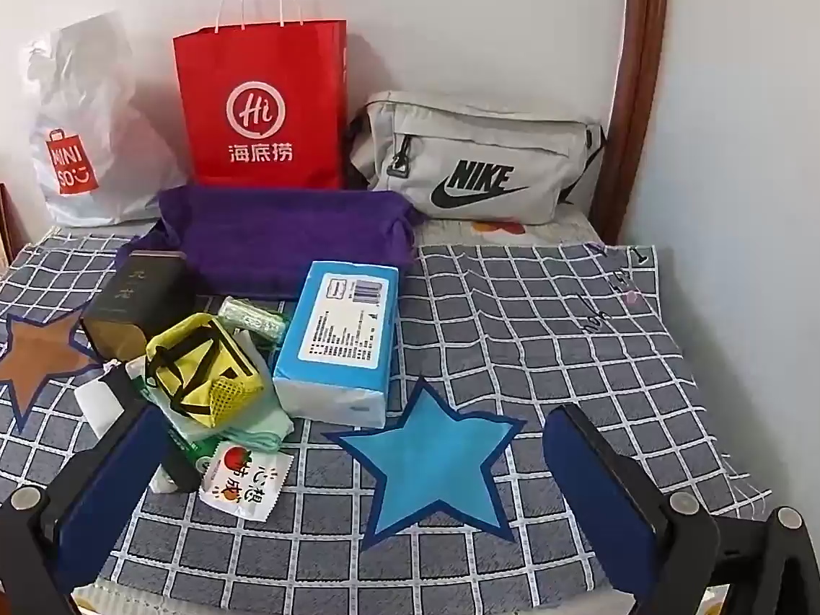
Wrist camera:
Select the object that is smaller in real life: the blue tissue pack or the grey Nike waist bag at pixel (456, 158).
=> the blue tissue pack
Is the blue felt star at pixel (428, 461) closer to the camera than the purple towel at pixel (247, 240)? Answer closer if so, farther if not.
=> closer
Going by the image alone, is the blue felt star on the right or the left of the purple towel at pixel (247, 240)?
=> right
The grey Nike waist bag at pixel (456, 158) is where the blue felt star needs to go. Does it have to move closer to the camera or farther from the camera?
=> farther
in the frame, does the grey Nike waist bag at pixel (456, 158) sit left or right of the blue tissue pack?
=> right
vertically in the picture, does the blue felt star go down or up to reach the grey Nike waist bag at pixel (456, 158)?
=> up
If the robot picked up the blue tissue pack and set it down at the grey Nike waist bag at pixel (456, 158), would the object move farther from the camera or closer to the camera?
=> farther
